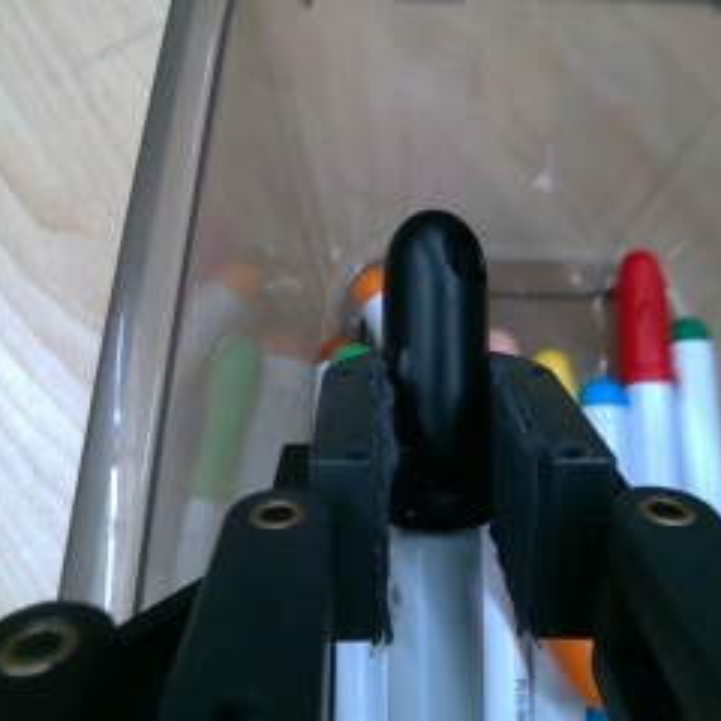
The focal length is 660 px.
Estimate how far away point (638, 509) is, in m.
0.070
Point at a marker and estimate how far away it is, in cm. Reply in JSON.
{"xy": [644, 334], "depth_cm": 20.7}
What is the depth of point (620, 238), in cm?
22.1
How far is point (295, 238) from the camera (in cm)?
17.9
